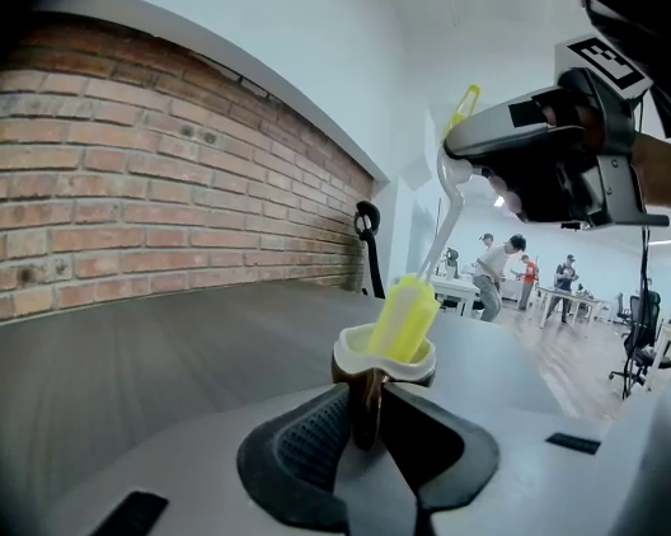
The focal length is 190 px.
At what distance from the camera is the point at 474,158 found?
12.3cm

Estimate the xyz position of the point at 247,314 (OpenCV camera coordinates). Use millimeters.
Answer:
(-188, 94, 387)

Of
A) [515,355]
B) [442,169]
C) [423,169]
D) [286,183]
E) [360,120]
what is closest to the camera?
[442,169]

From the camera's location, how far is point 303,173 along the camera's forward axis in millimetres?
808

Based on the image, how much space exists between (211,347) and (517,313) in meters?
5.476

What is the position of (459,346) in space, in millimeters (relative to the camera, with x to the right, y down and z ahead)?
(227, 143, 289)

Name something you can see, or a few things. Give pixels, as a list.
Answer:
- cup (372, 370)

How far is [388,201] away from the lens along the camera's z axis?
4.199ft

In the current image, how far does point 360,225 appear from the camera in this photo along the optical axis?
1065mm

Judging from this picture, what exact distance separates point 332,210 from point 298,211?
0.247 m

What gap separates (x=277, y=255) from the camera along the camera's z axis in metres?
0.762

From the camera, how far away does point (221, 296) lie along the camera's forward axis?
1.587 feet

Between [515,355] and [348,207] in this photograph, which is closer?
[515,355]

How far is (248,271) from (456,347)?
25.98 inches

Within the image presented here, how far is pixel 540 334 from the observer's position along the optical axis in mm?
2082

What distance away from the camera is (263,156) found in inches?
25.35

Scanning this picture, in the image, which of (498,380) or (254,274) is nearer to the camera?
(498,380)

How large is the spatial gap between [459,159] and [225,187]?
636 millimetres
